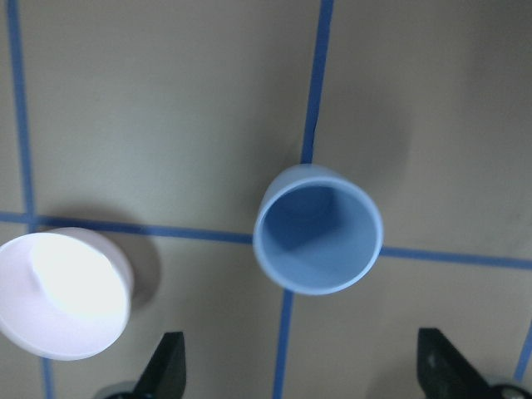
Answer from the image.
the cup seen at 318,232 width across:
0.080 m.
the cup seen at 318,232 depth value:
0.324 m.
